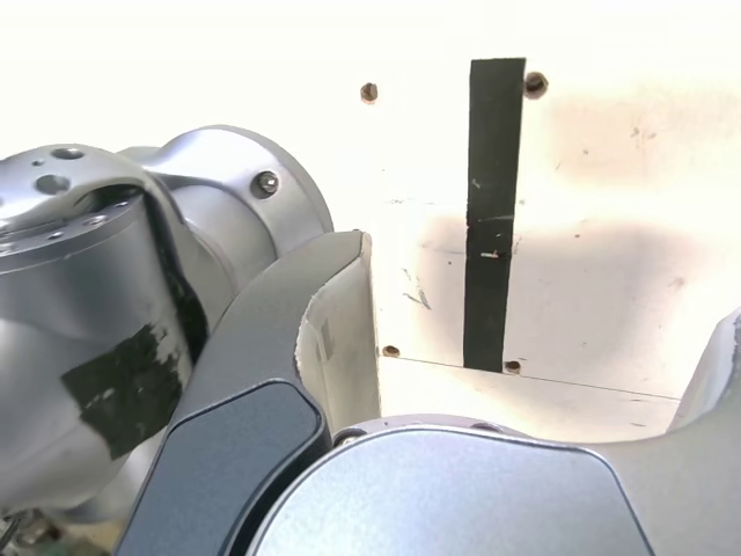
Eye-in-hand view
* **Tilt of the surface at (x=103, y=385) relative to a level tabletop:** 70 degrees
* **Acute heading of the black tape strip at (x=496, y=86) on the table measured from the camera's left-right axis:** 85 degrees
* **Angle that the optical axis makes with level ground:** 55 degrees
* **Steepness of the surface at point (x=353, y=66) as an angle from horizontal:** 0 degrees
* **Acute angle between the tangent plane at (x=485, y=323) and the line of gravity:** 89 degrees
